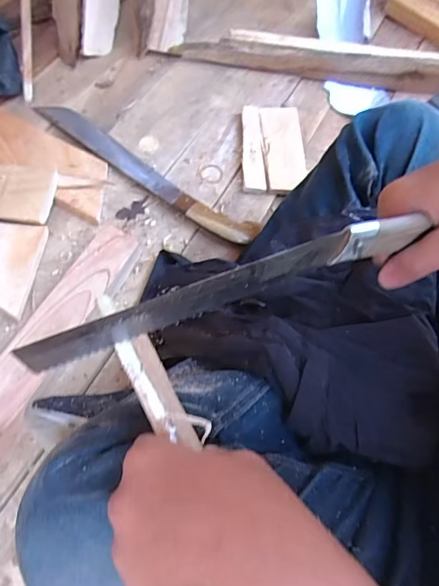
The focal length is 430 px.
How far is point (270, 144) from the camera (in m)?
0.689
